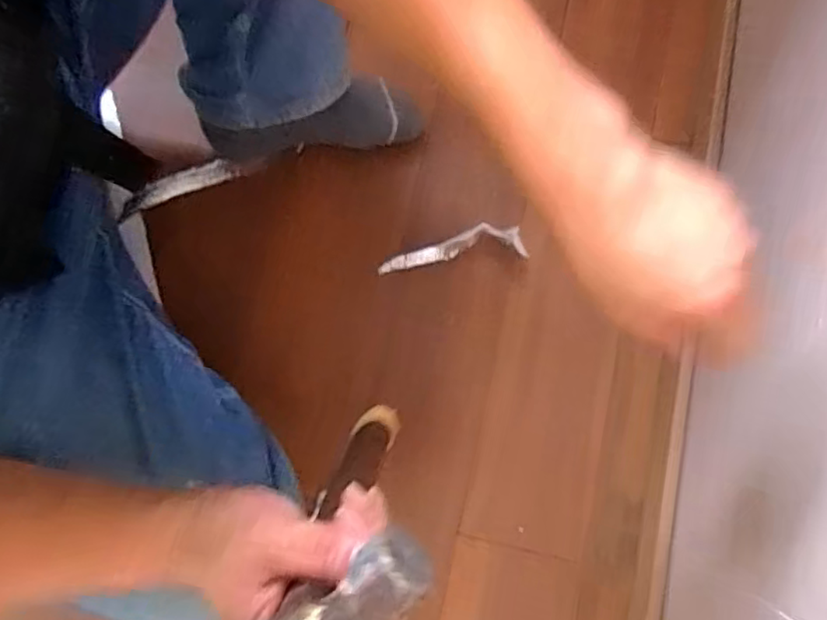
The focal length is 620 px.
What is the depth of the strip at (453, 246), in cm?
64.6
